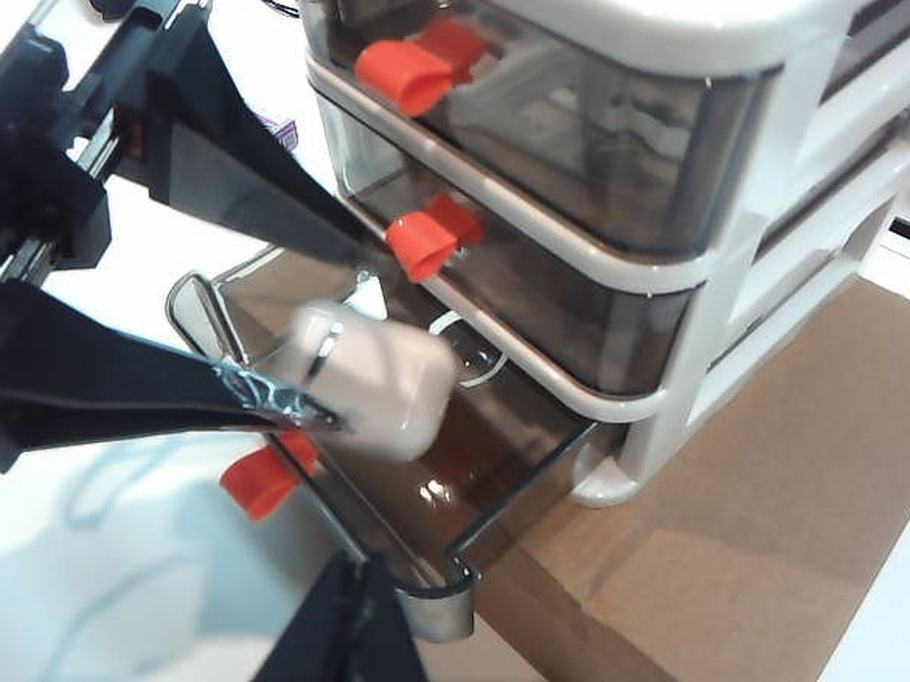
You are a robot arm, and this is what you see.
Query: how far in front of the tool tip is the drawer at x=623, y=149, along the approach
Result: about 5.5 centimeters
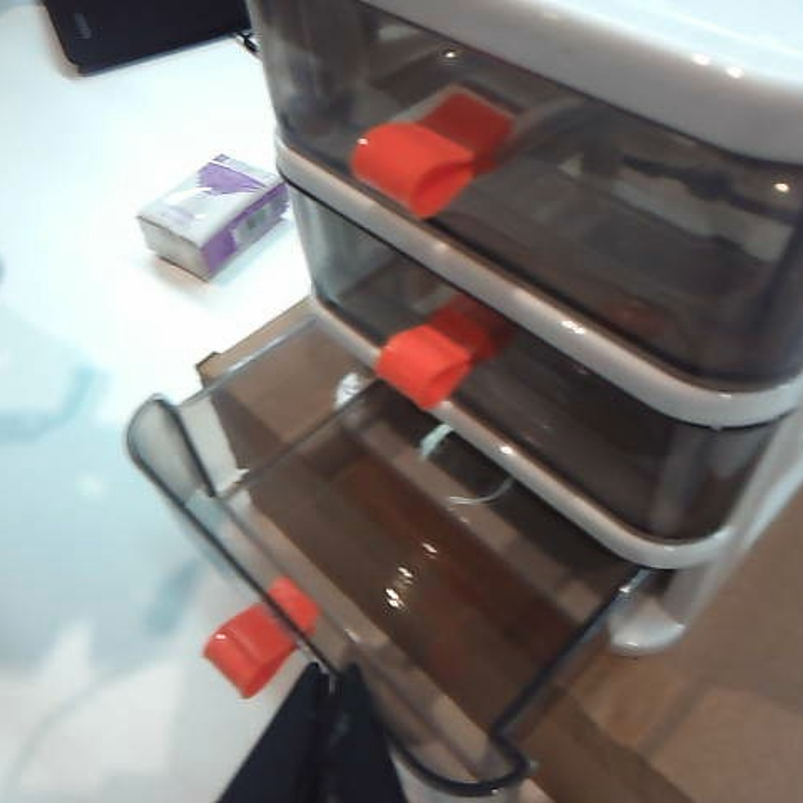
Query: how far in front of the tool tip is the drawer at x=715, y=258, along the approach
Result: about 4.1 centimeters
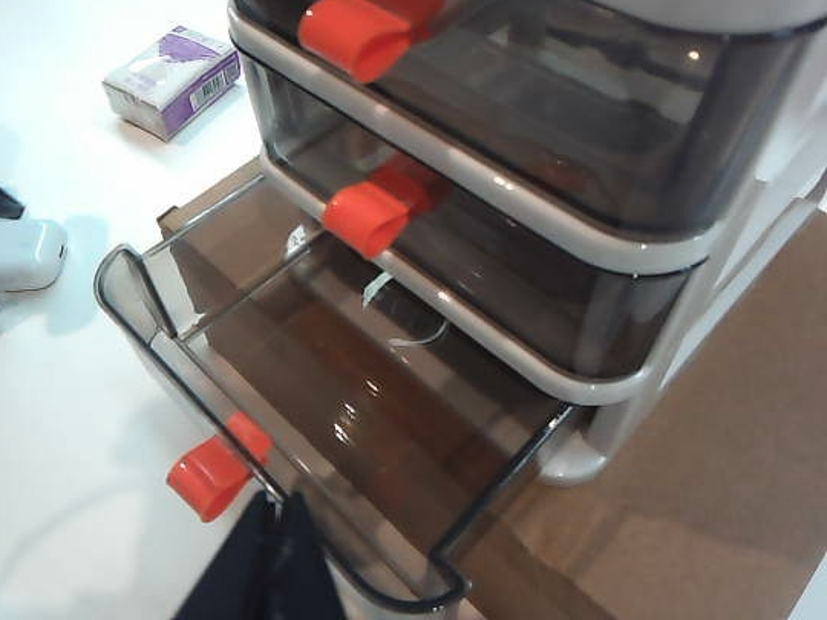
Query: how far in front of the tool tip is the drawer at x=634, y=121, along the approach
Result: about 4.1 centimeters
